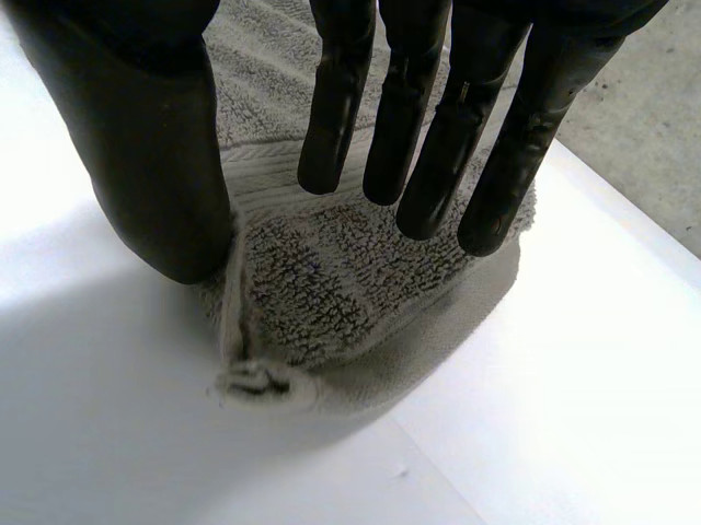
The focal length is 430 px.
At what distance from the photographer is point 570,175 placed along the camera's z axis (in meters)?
0.47

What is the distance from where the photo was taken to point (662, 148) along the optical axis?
0.50 m

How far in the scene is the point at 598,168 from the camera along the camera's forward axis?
0.54 meters

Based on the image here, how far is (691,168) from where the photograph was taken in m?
0.49

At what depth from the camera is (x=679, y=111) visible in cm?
48.0

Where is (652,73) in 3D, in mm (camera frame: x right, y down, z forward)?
(347, -210, 485)

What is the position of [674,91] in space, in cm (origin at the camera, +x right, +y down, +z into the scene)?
(36.6, -18.8, 47.8)

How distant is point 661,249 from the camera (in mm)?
434

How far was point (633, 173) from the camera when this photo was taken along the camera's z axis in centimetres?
52.1

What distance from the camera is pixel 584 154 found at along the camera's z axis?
54.5cm

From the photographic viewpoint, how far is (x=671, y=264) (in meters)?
0.41
